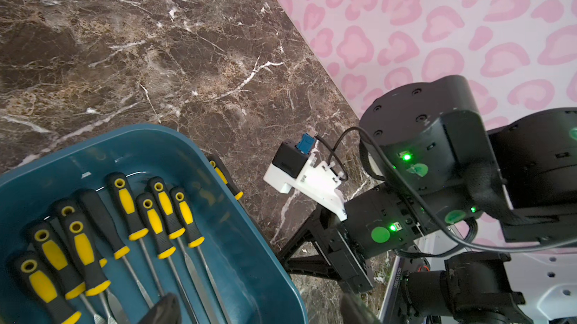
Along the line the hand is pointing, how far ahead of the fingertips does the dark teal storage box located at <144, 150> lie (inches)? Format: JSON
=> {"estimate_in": 5.8}
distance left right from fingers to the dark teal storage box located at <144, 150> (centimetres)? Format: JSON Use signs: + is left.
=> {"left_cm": 11.0}
